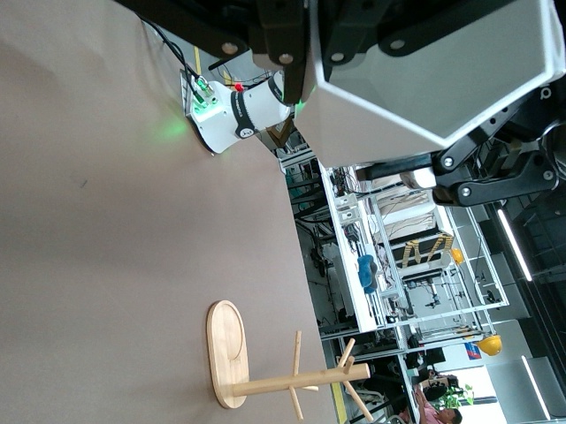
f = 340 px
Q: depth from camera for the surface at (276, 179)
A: 150.5 cm
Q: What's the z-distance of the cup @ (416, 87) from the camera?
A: 18.1 cm
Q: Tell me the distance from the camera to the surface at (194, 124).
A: 93.2 cm
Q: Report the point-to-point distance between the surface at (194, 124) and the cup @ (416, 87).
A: 82.9 cm
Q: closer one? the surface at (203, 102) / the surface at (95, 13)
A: the surface at (95, 13)
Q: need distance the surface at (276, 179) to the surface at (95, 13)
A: 93.4 cm
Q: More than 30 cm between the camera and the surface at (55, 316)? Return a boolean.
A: true
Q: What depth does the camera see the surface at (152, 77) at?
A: 80.8 cm
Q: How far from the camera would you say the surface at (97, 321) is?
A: 48.3 cm
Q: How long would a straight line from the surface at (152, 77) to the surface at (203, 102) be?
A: 15.1 cm
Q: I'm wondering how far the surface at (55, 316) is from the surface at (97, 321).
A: 6.4 cm
